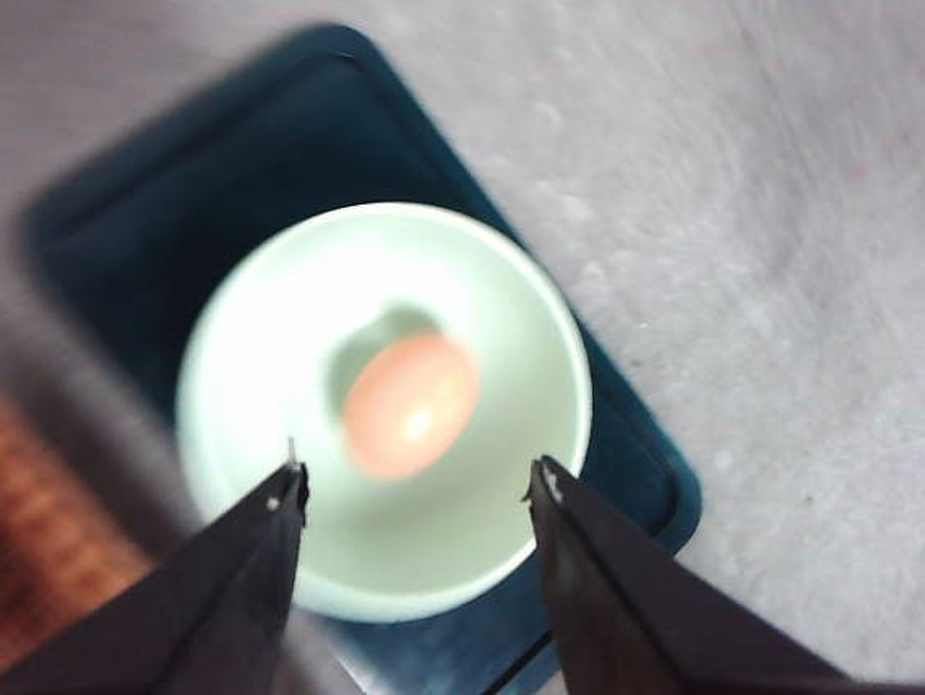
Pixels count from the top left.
**From this photo, how wide is the egg @ (x=411, y=401) (centimetres)?**
Around 6.2 cm

**Camera distance of the egg @ (x=411, y=401) (centimetres)?**
Around 29.9 cm

